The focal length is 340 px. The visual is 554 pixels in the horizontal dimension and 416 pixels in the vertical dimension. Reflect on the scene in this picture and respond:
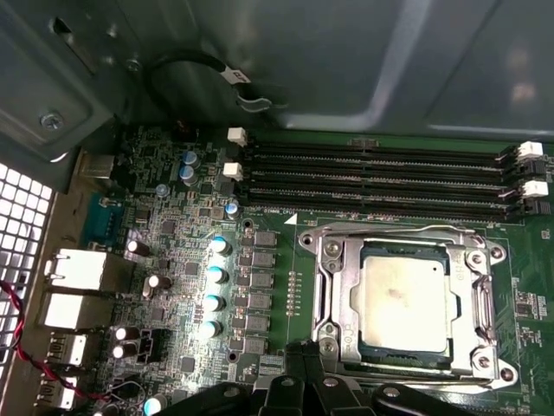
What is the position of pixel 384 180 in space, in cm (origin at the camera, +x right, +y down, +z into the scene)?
(5.8, -1.7, 18.2)

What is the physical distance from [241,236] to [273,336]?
53 mm

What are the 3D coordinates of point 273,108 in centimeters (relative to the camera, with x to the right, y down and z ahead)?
(-0.1, -5.6, 18.5)

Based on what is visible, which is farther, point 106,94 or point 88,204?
point 88,204

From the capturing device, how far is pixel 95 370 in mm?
165

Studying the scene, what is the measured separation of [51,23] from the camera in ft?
0.36

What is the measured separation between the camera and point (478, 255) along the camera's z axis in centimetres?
16.5

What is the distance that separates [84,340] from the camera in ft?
0.51

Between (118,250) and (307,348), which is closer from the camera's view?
(307,348)

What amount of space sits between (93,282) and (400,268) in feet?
0.46

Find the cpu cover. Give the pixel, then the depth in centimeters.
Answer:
[473, 299], 15.9 centimeters

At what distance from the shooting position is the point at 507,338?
15.9cm

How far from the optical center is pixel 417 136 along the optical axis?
19.1cm

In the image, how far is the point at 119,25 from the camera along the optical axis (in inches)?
5.22

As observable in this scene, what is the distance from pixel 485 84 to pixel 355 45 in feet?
0.20

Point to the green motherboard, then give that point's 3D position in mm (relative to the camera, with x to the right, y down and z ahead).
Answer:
(174, 261), at (-53, 25, 180)

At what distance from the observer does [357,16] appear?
12.4cm

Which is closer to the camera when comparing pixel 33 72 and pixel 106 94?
pixel 33 72

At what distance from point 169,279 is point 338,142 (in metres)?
0.12
